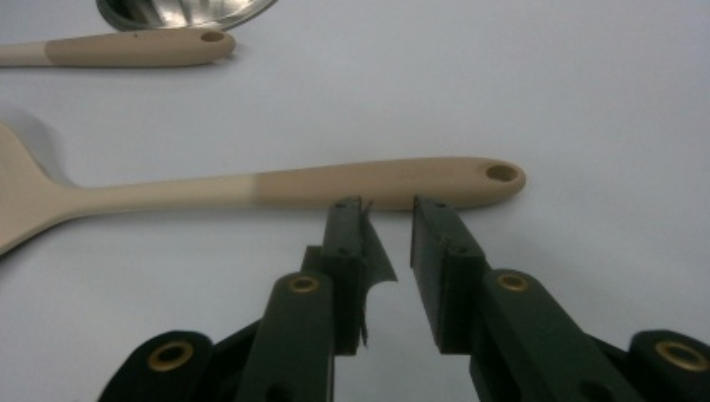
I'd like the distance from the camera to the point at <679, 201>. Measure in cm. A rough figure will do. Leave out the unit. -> 17
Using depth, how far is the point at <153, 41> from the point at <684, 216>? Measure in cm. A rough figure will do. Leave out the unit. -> 30
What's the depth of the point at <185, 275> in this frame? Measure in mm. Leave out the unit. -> 166
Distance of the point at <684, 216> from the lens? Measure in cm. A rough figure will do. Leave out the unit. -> 16
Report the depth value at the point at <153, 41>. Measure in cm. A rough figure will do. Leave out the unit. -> 22
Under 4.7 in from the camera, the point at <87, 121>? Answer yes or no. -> no
